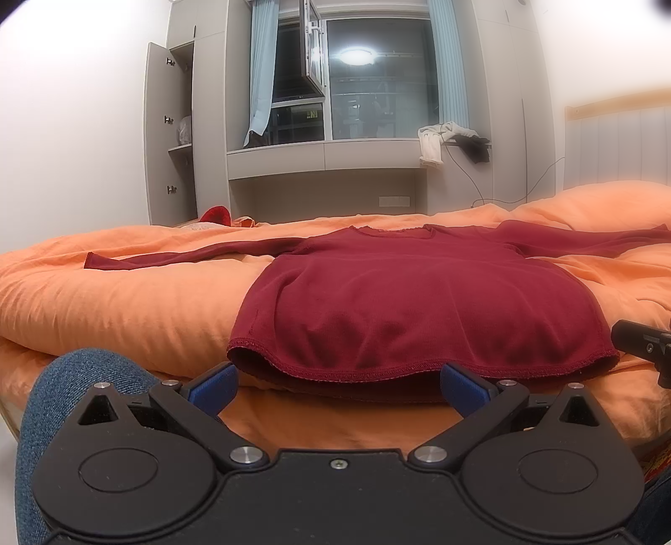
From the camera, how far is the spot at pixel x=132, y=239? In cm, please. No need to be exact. about 66 cm
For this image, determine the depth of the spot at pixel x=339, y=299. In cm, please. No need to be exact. about 29 cm
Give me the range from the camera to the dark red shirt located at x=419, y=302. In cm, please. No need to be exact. about 28 cm
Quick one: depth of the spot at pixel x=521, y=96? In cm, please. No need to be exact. about 167 cm
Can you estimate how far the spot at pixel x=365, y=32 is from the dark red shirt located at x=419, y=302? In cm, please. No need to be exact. about 317 cm
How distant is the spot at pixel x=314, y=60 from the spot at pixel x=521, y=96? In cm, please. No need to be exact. about 162 cm
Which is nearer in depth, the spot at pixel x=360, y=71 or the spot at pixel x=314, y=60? the spot at pixel x=314, y=60
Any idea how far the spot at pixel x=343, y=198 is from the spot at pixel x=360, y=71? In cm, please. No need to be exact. about 131 cm
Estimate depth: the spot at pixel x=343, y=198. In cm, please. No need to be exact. about 254 cm
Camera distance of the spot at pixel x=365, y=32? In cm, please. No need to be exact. about 227 cm
